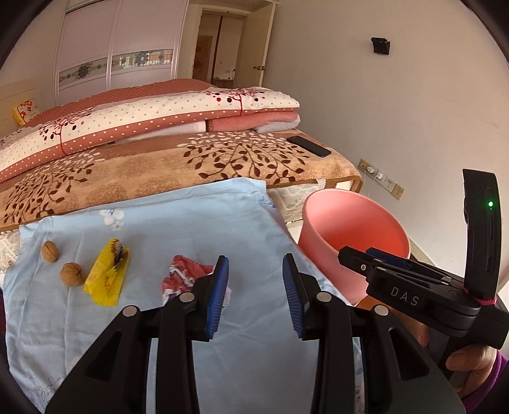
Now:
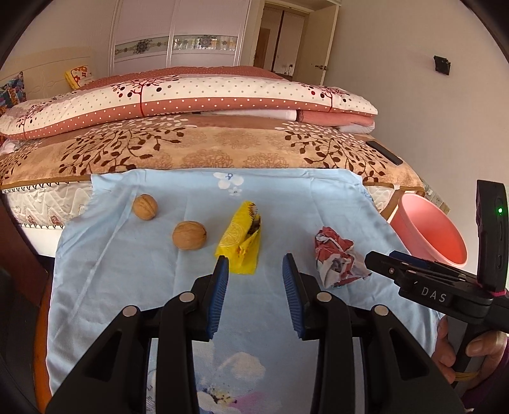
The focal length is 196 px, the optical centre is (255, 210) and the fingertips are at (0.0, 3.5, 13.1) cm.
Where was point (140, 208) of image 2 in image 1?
[44, 253]
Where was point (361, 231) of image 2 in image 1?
[246, 249]
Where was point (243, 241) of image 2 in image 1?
[110, 276]
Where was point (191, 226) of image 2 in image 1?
[67, 268]
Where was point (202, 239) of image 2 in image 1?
[76, 278]
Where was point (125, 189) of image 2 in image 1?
[39, 237]
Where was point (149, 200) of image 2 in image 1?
[50, 246]
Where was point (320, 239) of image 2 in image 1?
[170, 270]
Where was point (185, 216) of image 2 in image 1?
[76, 255]
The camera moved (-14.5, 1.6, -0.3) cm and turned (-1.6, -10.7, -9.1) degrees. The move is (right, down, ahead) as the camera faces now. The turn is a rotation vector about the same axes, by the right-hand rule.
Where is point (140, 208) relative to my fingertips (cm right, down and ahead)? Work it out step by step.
Match in image 1: (44, 253)
Lens distortion: too large to triangulate
Depth by eye ≈ 22.1 cm
Right of the camera ≈ -14.8 cm
Down from the camera ≈ -0.3 cm
Offset = (right, down, depth) - fingertips = (-14.8, -0.3, 22.1) - (0.0, 3.5, 13.1) = (-14.8, -3.8, 9.0) cm
Between the fingers? no
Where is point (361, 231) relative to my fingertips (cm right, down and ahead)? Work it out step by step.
Match in image 1: (246, 249)
Lens distortion: too large to triangulate
Depth by eye ≈ 28.6 cm
Right of the camera ≈ 17.5 cm
Down from the camera ≈ 3.5 cm
Offset = (right, down, depth) - fingertips = (17.5, 3.5, 28.6) - (0.0, 3.5, 13.1) = (17.5, 0.0, 15.5) cm
Between the fingers? no
